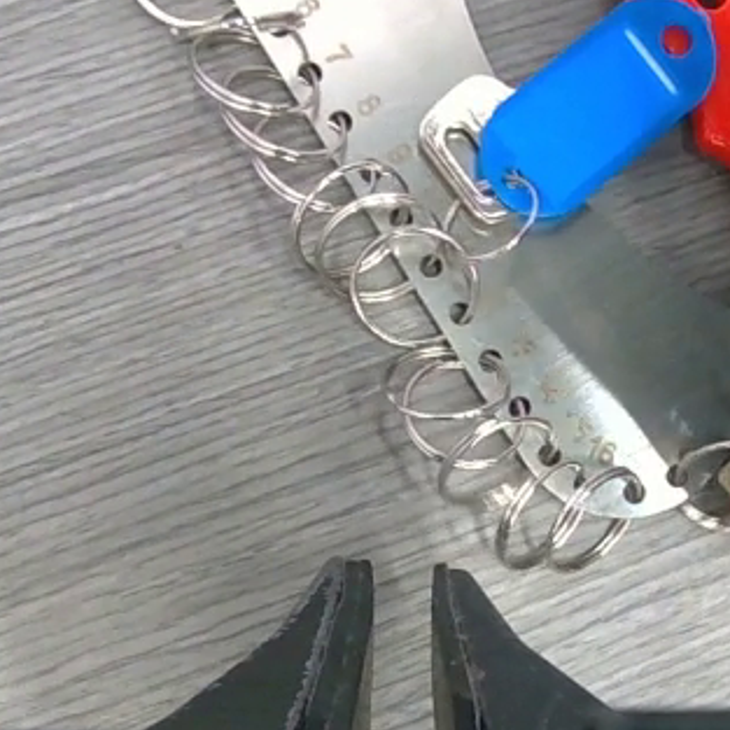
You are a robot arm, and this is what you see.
<question>The length of the blue tag at pixel (607, 99) is what?
a. 1.1 cm b. 1.8 cm c. 3.0 cm d. 4.8 cm</question>
<answer>d</answer>
<question>The blue tag at pixel (607, 99) — how wide is it in reality?
a. 10.7 cm b. 3.7 cm c. 6.3 cm d. 2.2 cm</question>
<answer>d</answer>
<question>please estimate depth for the blue tag at pixel (607, 99)
a. 23.5 cm b. 35.0 cm c. 52.2 cm d. 15.8 cm</question>
<answer>d</answer>
